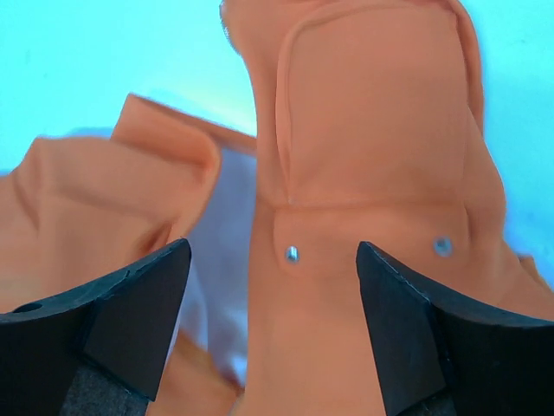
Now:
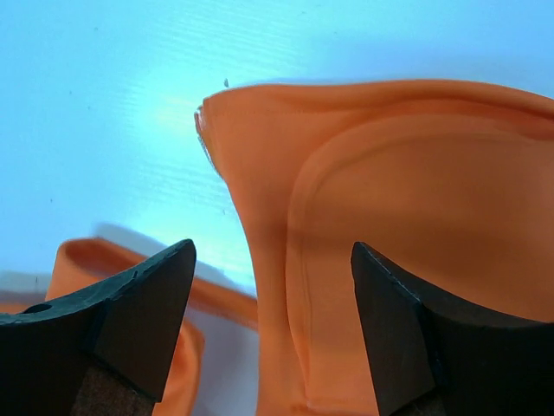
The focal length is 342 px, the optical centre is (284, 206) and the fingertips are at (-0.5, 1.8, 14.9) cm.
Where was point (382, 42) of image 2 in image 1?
out of view
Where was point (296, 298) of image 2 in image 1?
[282, 127]
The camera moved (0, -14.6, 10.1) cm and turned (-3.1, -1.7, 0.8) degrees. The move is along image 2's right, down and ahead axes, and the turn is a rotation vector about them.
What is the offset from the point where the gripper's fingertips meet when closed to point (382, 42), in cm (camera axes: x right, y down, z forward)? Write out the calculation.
In image 1: out of view, so can't triangulate
Estimated depth ≈ 17.9 cm
Right of the camera = (x - centre x) × depth / focal length = (382 - 284) × 17.9 / 342 = 5.1 cm
Down from the camera = (y - centre y) × depth / focal length = (42 - 206) × 17.9 / 342 = -8.6 cm
Offset = (right, down, depth) - fingertips = (5.1, -8.6, 17.9) - (-0.5, 1.8, 14.9) = (5.6, -10.4, 3.0) cm
Is that point where the fingertips would close? no
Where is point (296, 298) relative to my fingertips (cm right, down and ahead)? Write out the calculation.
In image 1: (282, 127)
Lens distortion: small
Corrected for the turn = (282, 127) rotated by (3.1, 1.7, -0.8) degrees = (291, 107)
Disparity in y = 107 - 298 = -191 px
Pixels from centre = 107 - 206 = -99 px
Depth = (focal length × move down - pixels from centre × move ahead) / disparity = (342 × (-14.6) - (-99) × 10.1) / (-191) = (-4993.2 - (-999.9)) / (-191) = -3993.3 / (-191) = 20.9 cm
Right of the camera = (x - centre x) × depth / focal length = (296 - 284) × 20.9 / 342 = 0.7 cm
Down from the camera = (y - centre y) × depth / focal length = (298 - 206) × 20.9 / 342 = 5.6 cm
Offset = (right, down, depth) - fingertips = (0.7, 5.6, 20.9) - (-0.5, 1.8, 14.9) = (1.2, 3.8, 6.0) cm
Is that point where the fingertips would close? no
